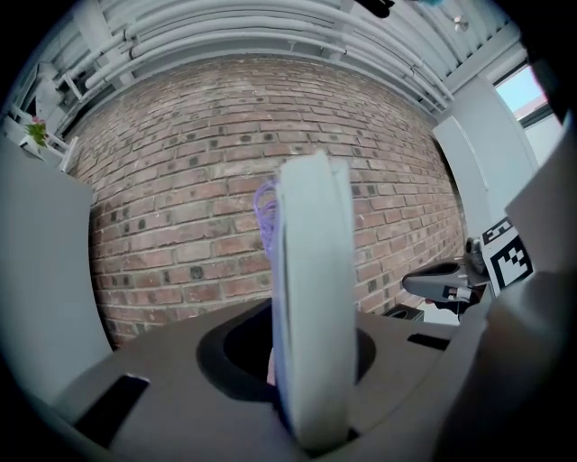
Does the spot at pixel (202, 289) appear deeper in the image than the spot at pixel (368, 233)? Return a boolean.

false

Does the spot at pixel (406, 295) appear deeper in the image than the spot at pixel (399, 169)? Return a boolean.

false

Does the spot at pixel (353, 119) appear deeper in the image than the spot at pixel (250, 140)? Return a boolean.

true

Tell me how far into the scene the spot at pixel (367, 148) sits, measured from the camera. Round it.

~51 centimeters

